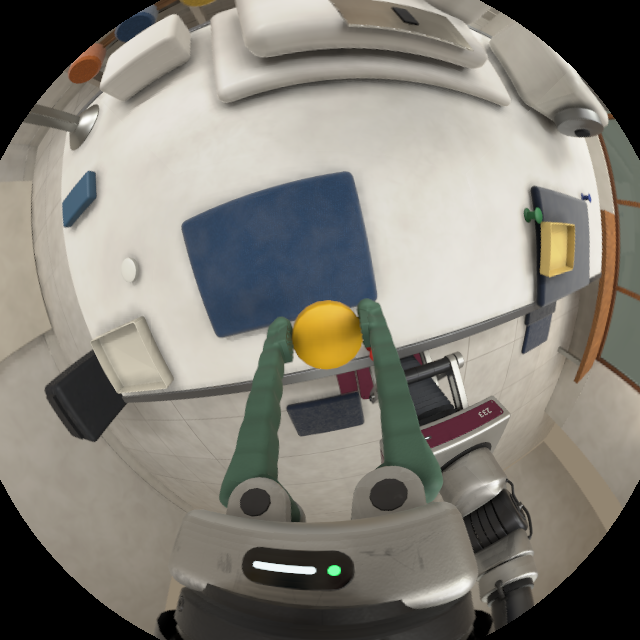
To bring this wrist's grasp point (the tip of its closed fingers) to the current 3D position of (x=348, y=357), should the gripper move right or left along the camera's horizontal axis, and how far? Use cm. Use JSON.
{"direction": "right", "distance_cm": 1.8}

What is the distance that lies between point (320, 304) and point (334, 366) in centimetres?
5.3

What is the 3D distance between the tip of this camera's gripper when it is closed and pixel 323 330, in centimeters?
1.7

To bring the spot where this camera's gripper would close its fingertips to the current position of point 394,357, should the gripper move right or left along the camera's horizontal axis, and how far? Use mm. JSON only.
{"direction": "right", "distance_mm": 30}

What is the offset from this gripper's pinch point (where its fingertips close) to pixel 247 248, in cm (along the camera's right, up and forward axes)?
(-12.4, 12.0, 15.5)

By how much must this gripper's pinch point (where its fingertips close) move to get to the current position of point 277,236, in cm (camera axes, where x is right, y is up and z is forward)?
(-7.3, 13.7, 15.1)

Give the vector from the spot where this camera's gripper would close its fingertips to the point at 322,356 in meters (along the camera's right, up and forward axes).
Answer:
(-0.002, -0.026, -0.008)

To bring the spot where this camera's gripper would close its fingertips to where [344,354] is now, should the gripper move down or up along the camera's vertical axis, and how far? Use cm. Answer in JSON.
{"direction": "down", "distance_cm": 2.4}

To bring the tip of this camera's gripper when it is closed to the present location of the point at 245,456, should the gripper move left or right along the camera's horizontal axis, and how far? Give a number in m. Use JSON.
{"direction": "left", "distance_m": 0.029}

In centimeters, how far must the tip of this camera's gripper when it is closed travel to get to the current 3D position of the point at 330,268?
19.5

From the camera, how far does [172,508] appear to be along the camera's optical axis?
1990mm

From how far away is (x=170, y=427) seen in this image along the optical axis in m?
1.532

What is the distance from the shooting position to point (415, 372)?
1.759 feet

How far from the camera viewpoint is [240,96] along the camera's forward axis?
0.222m

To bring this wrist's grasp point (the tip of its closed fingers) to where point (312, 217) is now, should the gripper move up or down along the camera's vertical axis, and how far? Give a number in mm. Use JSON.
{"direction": "up", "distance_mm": 166}

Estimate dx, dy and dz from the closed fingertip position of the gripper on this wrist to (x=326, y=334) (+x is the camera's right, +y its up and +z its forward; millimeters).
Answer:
(1, -8, -14)

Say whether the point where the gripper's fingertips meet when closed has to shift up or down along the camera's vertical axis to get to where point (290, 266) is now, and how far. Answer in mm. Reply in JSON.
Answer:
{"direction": "up", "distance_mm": 90}

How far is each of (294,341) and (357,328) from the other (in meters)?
0.049

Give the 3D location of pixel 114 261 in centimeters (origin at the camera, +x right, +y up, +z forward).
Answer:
(-49.1, 14.0, 33.4)

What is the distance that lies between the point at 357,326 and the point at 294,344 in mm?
50
